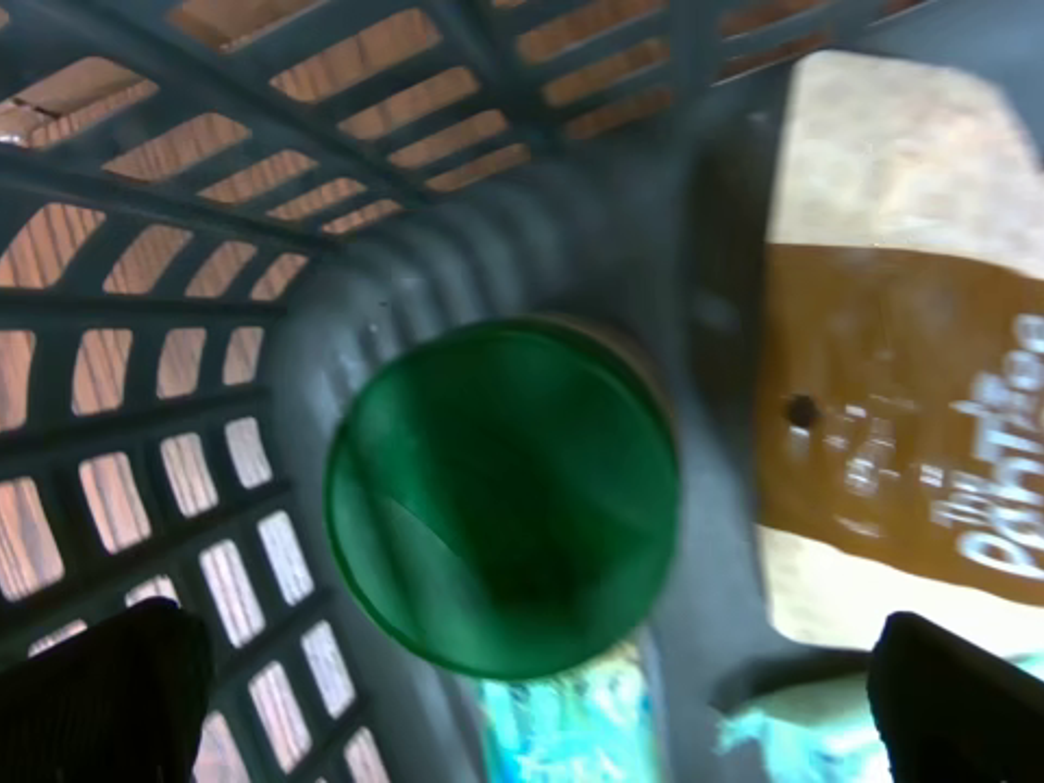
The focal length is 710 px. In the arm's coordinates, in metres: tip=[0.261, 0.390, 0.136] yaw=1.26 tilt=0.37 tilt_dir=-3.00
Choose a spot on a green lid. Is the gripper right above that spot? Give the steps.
Green lid: pixel (503, 490)
Where the gripper would land: (556, 565)
Gap right in the image ≈ -0.009 m
Gap up in the image ≈ 0.013 m
Image right, in the arm's axes = (cos(yaw), sin(yaw)) = (cos(1.26), sin(1.26)) = (0.306, 0.952)
Image up, in the arm's axes = (-sin(yaw), cos(yaw)) = (-0.952, 0.306)
Move = gap right · image right + gap up · image up = -0.009 · (0.306, 0.952) + 0.013 · (-0.952, 0.306) = (-0.015, -0.005) m
Goal = tip + move = (0.261, 0.390) + (-0.015, -0.005) = (0.246, 0.385) m
Distance to move = √((-0.015)² + (-0.005)²) = 0.016 m
Lined up (within 0.02 m)? 0.016 < 0.02, so yes
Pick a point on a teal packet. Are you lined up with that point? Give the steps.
Teal packet: pixel (566, 725)
Where the gripper would land: (556, 565)
Gap right in the image ≈ -0.005 m
Gap up in the image ≈ -0.067 m
Image right, in the arm's axes = (cos(yaw), sin(yaw)) = (cos(1.26), sin(1.26)) = (0.306, 0.952)
Image up, in the arm's axes = (-sin(yaw), cos(yaw)) = (-0.952, 0.306)
Move = gap right · image right + gap up · image up = -0.005 · (0.306, 0.952) + (-0.067) · (-0.952, 0.306) = (0.062, -0.025) m
Goal = tip + move = (0.261, 0.390) + (0.062, -0.025) = (0.323, 0.365) m
Distance to move = √(0.062² + (-0.025)²) = 0.067 m
Lined up (within 0.02 m)? 0.067 ≥ 0.02, so no
